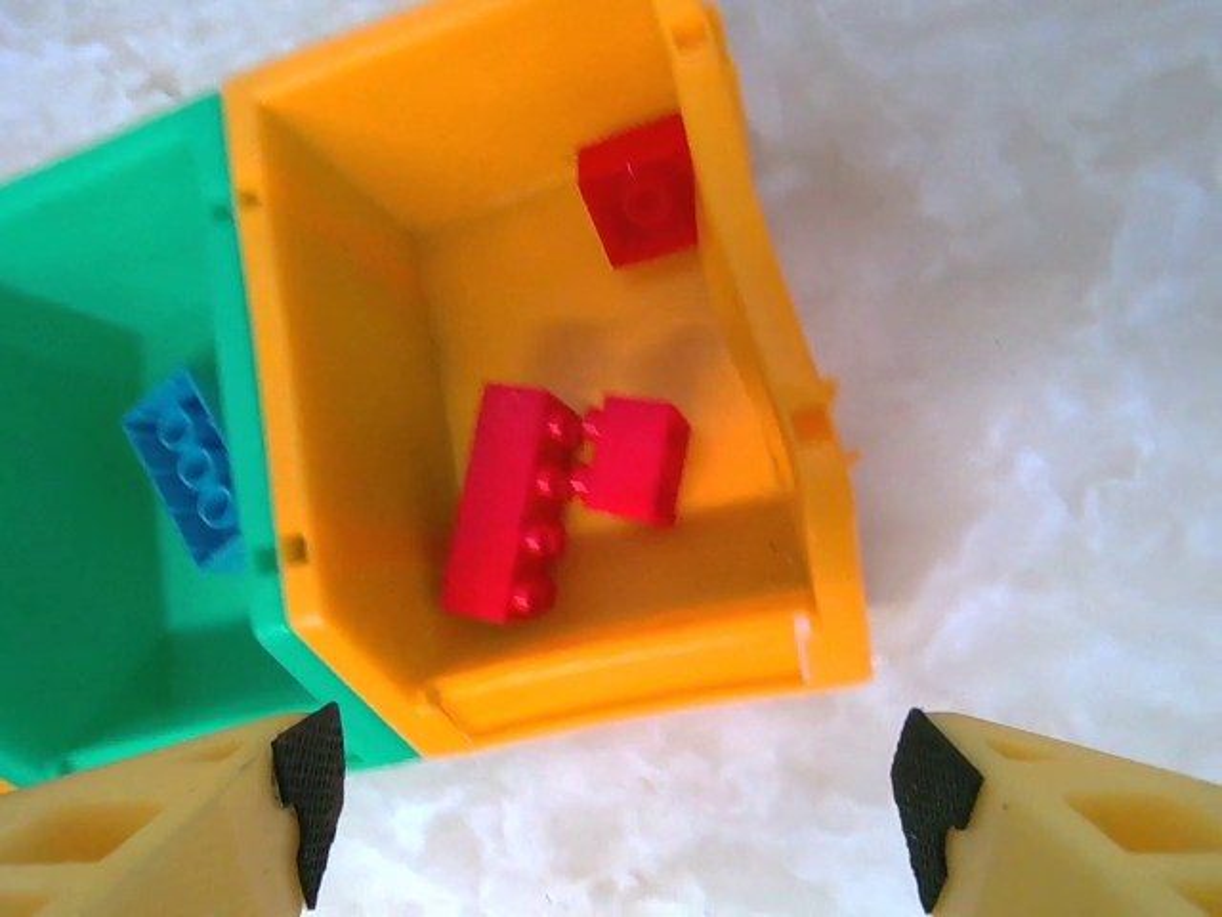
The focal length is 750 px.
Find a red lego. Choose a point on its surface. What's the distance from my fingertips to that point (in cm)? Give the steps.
Where the fingertips would meet: at (616, 750), depth ≈ 9.3 cm
Red lego: at (634, 176), depth ≈ 20.8 cm
Ahead = object depth - fingertip depth = 20.8 - 9.3 = 11.5 cm
Right of the fingertips ≈ 0.6 cm
Down from the fingertips ≈ -11.6 cm
Total distance = sqrt(ahead^2 + right^2 + down^2) = sqrt(11.5^2 + 0.6^2 + (-11.6)^2) = 16.3 cm
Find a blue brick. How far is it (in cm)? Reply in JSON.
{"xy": [172, 428], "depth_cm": 25.3}
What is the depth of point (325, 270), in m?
0.199
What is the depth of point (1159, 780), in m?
0.070
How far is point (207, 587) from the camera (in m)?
0.265
